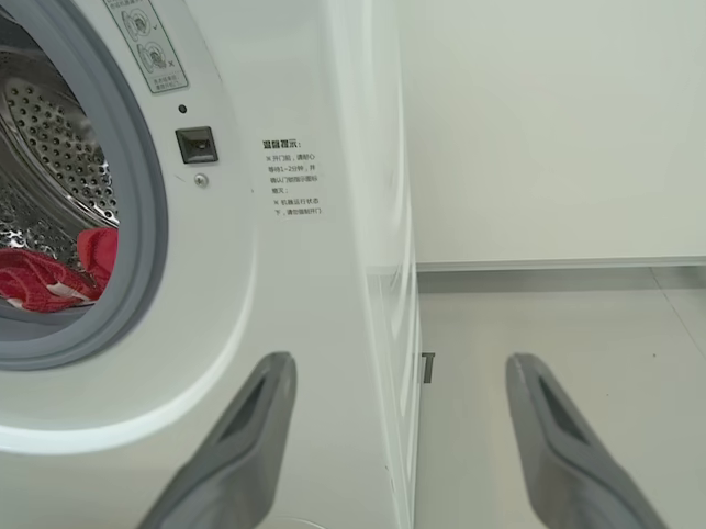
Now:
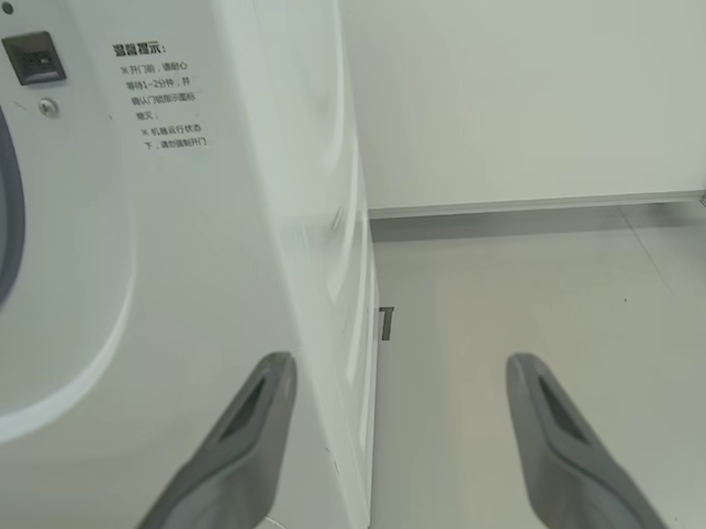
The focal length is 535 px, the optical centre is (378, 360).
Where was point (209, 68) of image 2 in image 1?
[329, 158]
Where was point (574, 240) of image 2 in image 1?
[607, 298]
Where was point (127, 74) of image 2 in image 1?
[270, 161]
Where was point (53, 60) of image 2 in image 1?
[210, 147]
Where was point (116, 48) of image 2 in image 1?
[265, 143]
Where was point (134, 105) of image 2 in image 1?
[271, 183]
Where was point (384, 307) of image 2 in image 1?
[426, 353]
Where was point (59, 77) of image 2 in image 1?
[214, 159]
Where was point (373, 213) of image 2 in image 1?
[422, 266]
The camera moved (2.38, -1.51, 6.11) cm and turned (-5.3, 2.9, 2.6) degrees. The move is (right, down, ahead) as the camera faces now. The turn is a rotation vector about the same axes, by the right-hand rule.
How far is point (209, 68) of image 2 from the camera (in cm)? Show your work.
Match in image 1: (329, 158)
Lens distortion: small
Corrected for the turn = (329, 158) rotated by (5.3, -2.9, -2.6) degrees = (288, 101)
Disparity in x = 288 - 209 = 79 px
Pixels from centre = 288 - 378 = -90 px
Depth = (focal length · move right - pixels from centre · move ahead) / disparity = (535 · 2.38 - (-90) · 6.11) / 79 = (1273.3 - (-549.9)) / 79 = 1823.2 / 79 = 23.1 cm
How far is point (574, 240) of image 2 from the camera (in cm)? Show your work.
Match in image 1: (607, 298)
Lens distortion: small
Corrected for the turn = (607, 298) rotated by (5.3, -2.9, -2.6) degrees = (575, 239)
Disparity in x = 575 - 574 = 1 px, too small to triangulate
Estimated depth ≈ 91.8 cm
